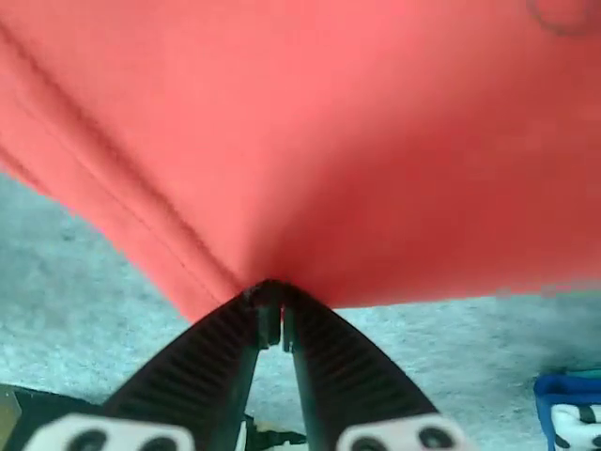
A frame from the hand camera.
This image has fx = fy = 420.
Operator: Estimate the depth separation of the surface at (521, 271) relative to the surface at (581, 194).
Robot: 2.3 cm
Operator: Is the red shirt near (357, 141) out past 7 cm from the camera?
Robot: yep
Operator: Depth reading at the surface at (3, 350)?
Robot: 20.2 cm
Operator: distance the surface at (421, 153) and the red shirt near (357, 141)
Robot: 1.6 cm
Operator: What's the z-distance of the surface at (421, 153) from the camera?
Robot: 10.3 cm
